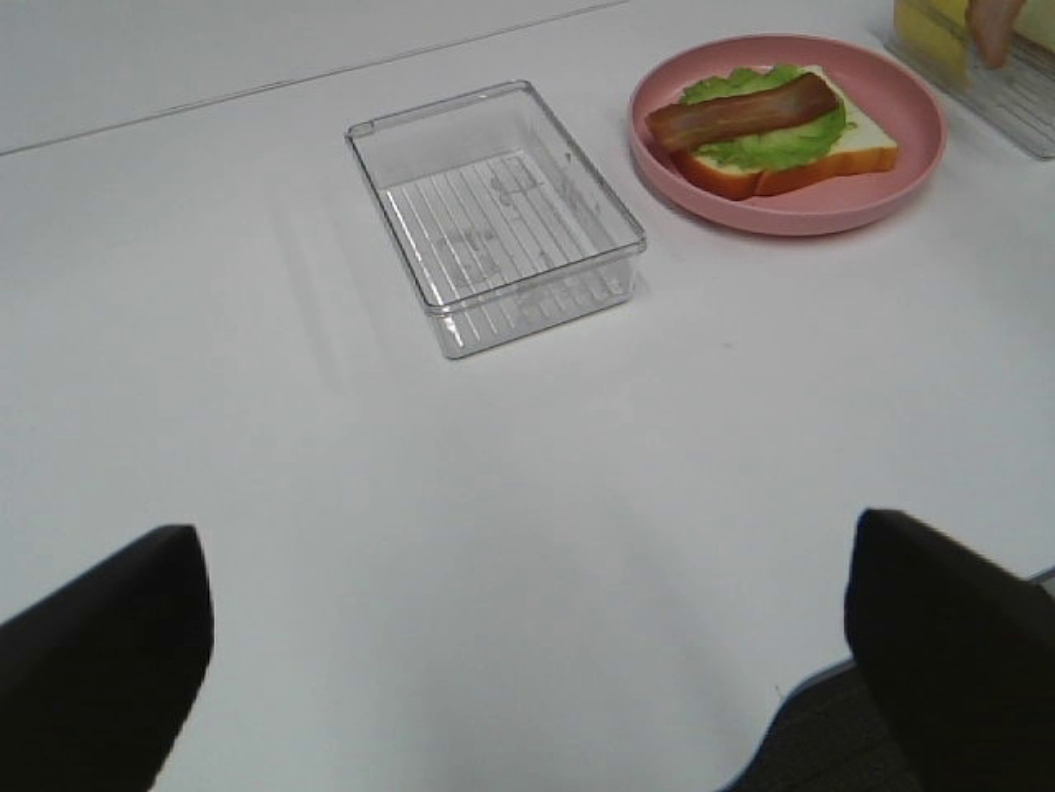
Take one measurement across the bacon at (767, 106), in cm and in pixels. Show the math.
Physical size ≈ 12.7 cm
Endpoints: (652, 133), (831, 92)
Size in pixels = sqrt((831 - 652)^2 + (133 - 92)^2) = 184 px
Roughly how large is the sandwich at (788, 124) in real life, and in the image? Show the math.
Physical size ≈ 13.9 cm
Endpoints: (666, 151), (859, 109)
Size in pixels = sqrt((859 - 666)^2 + (151 - 109)^2) = 198 px
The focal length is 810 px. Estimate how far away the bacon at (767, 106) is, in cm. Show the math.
Distance = focal length * physical size / size in pixels = 810 * 12.7 / 184 = 55.9 cm
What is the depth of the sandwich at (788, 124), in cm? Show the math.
Distance = focal length * physical size / size in pixels = 810 * 13.9 / 198 = 56.9 cm
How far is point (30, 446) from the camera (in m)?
0.448
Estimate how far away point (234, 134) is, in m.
0.633
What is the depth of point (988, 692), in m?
0.090
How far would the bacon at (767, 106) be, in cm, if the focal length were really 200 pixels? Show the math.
Distance = focal length * physical size / size in pixels = 200 * 12.7 / 184 = 13.8 cm
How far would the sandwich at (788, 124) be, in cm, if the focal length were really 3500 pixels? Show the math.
Distance = focal length * physical size / size in pixels = 3500 * 13.9 / 198 = 245.7 cm
